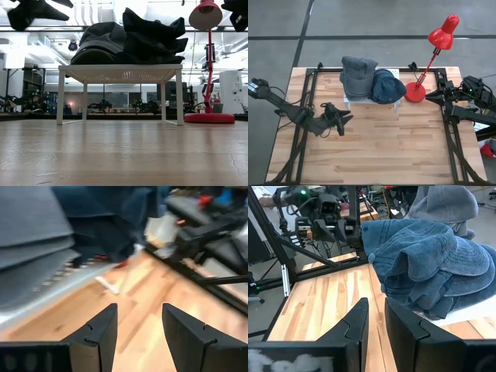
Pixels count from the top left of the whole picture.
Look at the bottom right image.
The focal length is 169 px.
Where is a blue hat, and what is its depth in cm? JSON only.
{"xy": [432, 268], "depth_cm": 20.4}
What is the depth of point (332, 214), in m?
0.49
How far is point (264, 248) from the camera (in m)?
3.84
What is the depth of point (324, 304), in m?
0.65
